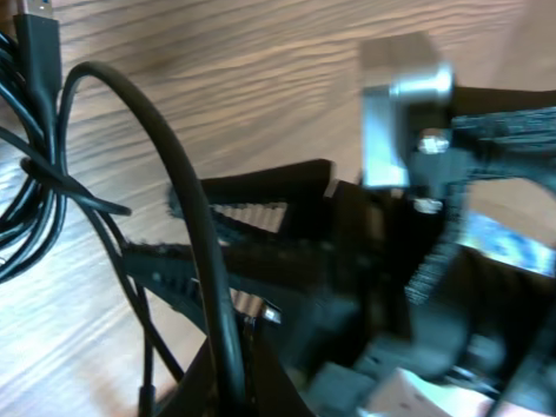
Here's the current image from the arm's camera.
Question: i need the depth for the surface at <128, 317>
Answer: 31.0 centimetres

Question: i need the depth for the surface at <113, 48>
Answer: 18.7 centimetres

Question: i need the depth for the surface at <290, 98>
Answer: 32.2 centimetres

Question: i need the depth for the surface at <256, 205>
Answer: 18.3 centimetres

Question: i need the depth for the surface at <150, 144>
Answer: 23.7 centimetres

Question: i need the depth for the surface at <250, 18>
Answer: 24.5 centimetres

